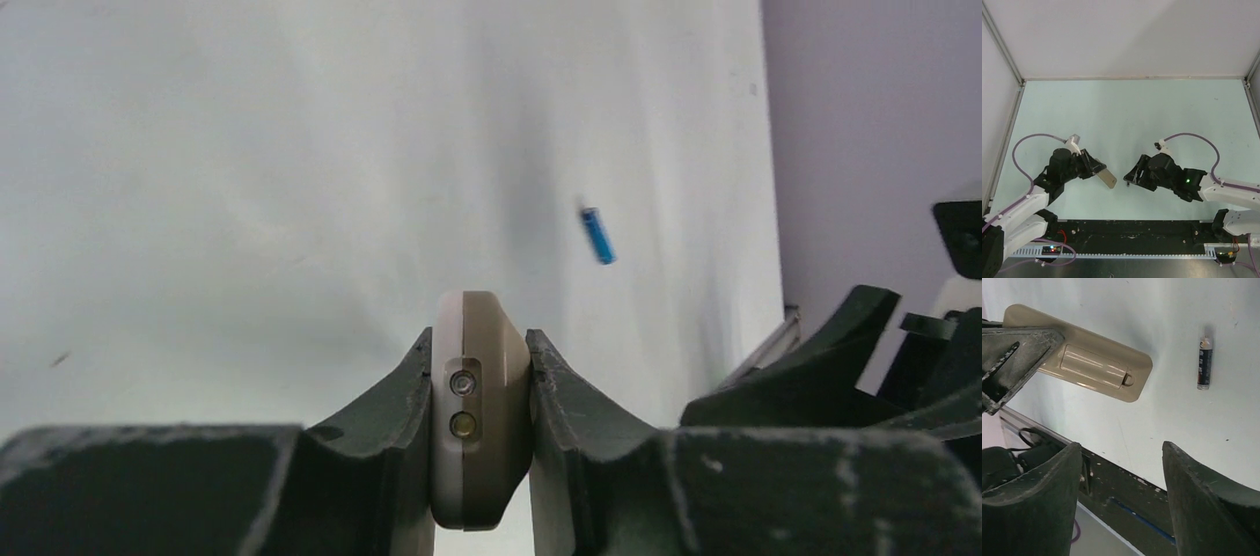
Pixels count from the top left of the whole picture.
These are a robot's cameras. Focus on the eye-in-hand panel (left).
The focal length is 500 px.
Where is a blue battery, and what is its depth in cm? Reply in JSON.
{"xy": [597, 235], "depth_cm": 35.1}
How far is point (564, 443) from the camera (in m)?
0.071
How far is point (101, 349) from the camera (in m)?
0.157
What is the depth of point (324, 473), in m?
0.042
